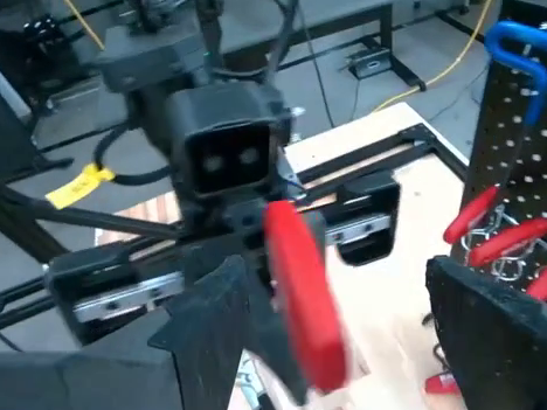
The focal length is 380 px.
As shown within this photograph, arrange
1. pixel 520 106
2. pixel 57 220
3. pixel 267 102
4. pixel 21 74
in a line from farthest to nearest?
pixel 21 74 > pixel 57 220 > pixel 520 106 > pixel 267 102

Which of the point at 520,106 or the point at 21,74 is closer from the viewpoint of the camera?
the point at 520,106

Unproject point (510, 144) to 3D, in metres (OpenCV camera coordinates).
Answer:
(0.208, -0.053, 0.315)

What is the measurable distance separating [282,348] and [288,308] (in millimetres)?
52

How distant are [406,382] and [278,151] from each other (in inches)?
17.07

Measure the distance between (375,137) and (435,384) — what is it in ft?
1.693

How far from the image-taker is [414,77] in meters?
2.210

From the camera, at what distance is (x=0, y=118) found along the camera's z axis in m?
2.374

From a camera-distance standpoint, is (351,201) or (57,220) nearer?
(351,201)

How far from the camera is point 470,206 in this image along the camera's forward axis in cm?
32.8

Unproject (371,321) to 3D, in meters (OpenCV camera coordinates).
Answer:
(0.148, 0.176, 0.559)

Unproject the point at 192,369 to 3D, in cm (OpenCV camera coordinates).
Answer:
(-1.4, 2.8, 6.6)

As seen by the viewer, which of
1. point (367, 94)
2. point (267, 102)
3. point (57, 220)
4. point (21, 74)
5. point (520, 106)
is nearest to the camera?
point (267, 102)

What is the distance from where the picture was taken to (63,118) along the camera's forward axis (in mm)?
2954

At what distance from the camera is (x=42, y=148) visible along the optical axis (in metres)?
2.709

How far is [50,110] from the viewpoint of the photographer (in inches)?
119.43

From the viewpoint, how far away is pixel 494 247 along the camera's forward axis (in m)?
0.299

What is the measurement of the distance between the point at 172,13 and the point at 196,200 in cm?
11.7

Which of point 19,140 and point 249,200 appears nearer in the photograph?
point 249,200

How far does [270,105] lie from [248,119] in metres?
0.016

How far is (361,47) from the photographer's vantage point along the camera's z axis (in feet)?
8.624

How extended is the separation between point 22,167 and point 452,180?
270.7cm

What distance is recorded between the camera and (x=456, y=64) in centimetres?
225.6
